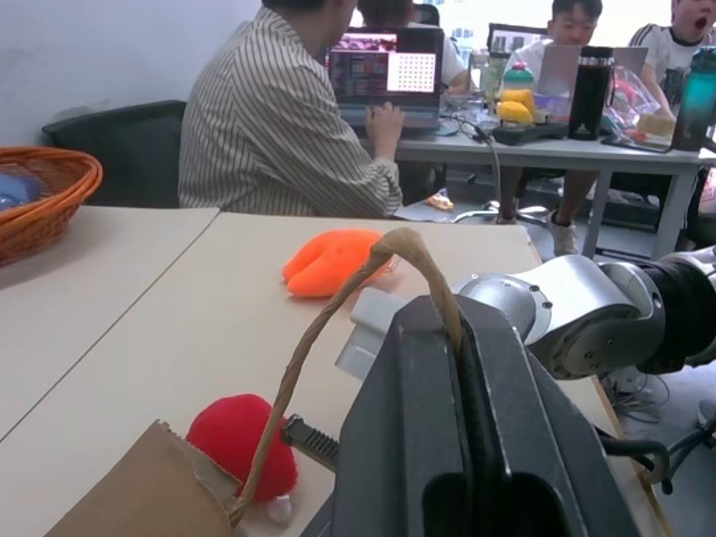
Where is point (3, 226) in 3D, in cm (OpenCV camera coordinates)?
(-37.5, -4.5, 56.7)

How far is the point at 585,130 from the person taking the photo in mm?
1240

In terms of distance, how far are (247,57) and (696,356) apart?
0.797 m

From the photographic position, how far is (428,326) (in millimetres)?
76

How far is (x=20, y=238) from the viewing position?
0.597 meters

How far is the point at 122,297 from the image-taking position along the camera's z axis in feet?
1.749

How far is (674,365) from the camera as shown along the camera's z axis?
0.303 meters

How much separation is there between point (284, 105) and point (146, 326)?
1.622 feet

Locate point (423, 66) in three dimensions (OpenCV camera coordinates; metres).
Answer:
(0.159, -0.497, 1.289)

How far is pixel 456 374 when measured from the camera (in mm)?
68

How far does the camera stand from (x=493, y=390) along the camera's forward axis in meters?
0.065

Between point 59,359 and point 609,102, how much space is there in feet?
4.046

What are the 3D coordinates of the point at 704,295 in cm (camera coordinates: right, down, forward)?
(19.9, 1.5, 29.1)

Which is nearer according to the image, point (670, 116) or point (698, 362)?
point (698, 362)

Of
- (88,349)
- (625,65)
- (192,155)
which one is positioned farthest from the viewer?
(625,65)

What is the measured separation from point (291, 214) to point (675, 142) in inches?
34.82

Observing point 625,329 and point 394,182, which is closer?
point 625,329

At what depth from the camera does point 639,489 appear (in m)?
0.287

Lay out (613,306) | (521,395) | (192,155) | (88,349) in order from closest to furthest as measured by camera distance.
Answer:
(521,395)
(613,306)
(88,349)
(192,155)

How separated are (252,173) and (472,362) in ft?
2.865

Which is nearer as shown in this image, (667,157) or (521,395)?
(521,395)

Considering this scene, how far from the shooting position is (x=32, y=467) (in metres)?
0.333

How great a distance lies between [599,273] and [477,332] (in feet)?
0.816
